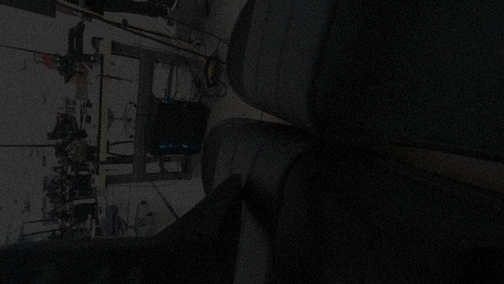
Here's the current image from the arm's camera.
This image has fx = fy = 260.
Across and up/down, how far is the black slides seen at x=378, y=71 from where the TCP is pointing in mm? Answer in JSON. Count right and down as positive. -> {"right_mm": 36, "down_mm": -49}
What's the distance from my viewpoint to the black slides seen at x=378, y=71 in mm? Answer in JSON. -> {"answer_mm": 94}
